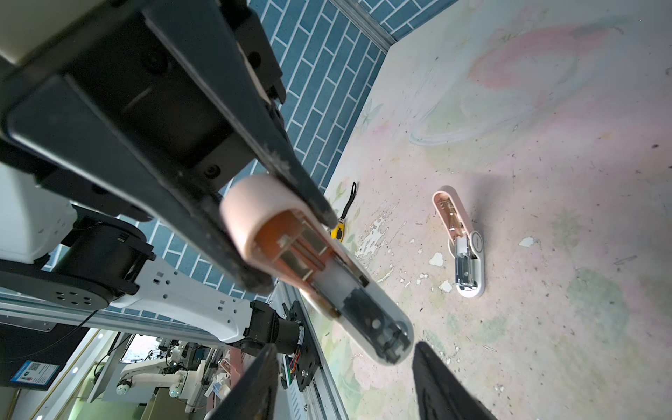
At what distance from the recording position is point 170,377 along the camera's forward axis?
1111 mm

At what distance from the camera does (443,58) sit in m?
0.46

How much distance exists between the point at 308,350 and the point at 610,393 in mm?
427

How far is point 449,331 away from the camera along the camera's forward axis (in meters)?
0.26

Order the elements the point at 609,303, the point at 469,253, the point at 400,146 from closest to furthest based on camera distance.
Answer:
the point at 609,303 < the point at 469,253 < the point at 400,146

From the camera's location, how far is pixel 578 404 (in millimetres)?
166

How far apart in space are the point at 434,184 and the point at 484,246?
124 millimetres

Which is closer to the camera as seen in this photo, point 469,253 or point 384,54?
point 469,253

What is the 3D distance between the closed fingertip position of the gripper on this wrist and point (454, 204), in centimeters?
20.8

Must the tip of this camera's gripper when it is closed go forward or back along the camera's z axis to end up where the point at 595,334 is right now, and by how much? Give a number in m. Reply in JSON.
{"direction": "forward", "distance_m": 0.078}

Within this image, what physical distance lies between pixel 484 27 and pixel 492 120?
19.4 centimetres

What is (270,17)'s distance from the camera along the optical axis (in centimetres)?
61.9

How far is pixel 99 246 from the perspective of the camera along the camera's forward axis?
28.1 centimetres

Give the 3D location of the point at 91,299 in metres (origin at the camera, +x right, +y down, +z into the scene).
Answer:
(-0.283, 0.084, 0.267)

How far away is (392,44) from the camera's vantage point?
0.73m

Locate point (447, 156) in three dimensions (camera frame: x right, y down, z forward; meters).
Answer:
(0.160, -0.089, 0.358)

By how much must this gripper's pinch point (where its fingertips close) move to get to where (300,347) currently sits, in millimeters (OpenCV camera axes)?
(-85, 199, 400)

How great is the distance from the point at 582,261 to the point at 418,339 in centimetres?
17.7

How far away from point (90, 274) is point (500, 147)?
0.50 meters

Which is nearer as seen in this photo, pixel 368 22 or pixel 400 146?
pixel 400 146

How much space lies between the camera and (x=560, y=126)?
0.24 meters

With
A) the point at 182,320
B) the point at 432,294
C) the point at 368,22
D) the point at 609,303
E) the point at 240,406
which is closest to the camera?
the point at 240,406

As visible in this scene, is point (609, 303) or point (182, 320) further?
point (182, 320)

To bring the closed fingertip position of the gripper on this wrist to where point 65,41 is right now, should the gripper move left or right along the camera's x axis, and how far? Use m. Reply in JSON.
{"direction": "left", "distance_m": 0.064}

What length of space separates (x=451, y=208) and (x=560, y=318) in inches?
4.93

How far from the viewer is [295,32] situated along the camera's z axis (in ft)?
2.13

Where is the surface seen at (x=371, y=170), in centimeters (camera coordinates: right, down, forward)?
(6.9, -10.3, 53.4)
